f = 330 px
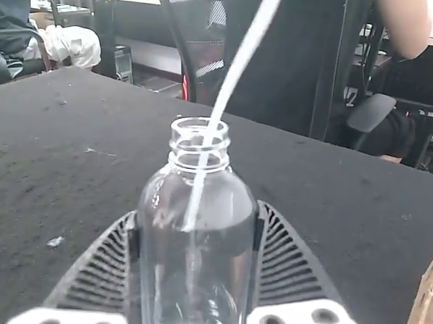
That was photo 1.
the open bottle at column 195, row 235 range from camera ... 11.1 cm
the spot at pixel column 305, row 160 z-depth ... 38.5 cm
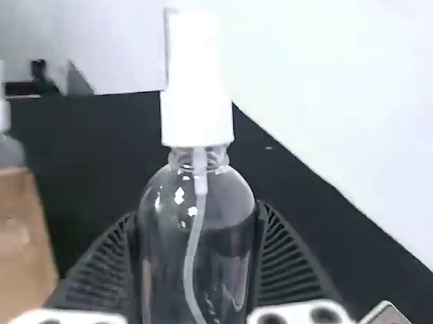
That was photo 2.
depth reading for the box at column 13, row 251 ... 23.6 cm
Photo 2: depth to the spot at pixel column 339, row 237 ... 37.3 cm
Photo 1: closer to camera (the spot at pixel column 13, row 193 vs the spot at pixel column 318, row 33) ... The spot at pixel column 13, row 193
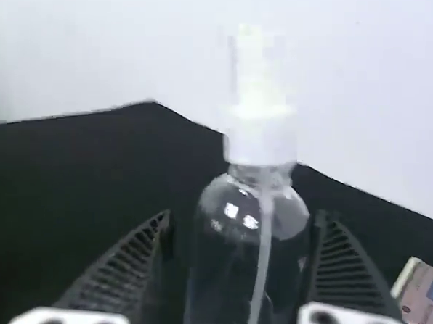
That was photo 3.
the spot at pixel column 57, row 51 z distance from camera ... 63.6 cm
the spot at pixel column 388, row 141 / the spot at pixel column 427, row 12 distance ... 12.2 cm
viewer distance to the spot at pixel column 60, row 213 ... 24.5 cm
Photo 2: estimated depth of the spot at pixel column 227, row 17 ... 50.6 cm
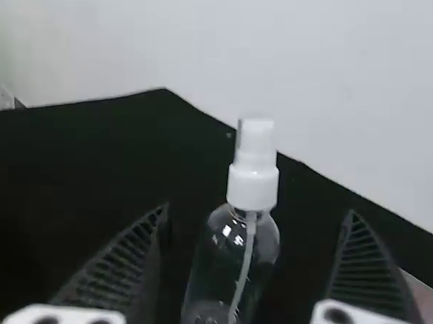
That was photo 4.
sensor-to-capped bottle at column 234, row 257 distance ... 15.7 cm
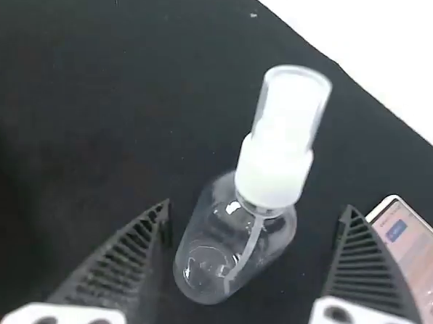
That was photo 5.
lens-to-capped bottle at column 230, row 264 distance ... 14.3 cm
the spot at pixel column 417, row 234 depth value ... 23.7 cm
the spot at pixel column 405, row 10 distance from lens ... 30.9 cm
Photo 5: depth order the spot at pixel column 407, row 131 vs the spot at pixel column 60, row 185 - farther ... The spot at pixel column 407, row 131
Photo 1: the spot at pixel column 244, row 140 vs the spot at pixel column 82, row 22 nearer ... The spot at pixel column 244, row 140
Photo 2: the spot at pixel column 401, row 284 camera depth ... 34.5 cm
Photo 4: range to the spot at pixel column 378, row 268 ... 9.2 cm
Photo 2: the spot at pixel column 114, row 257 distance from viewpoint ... 10.1 cm
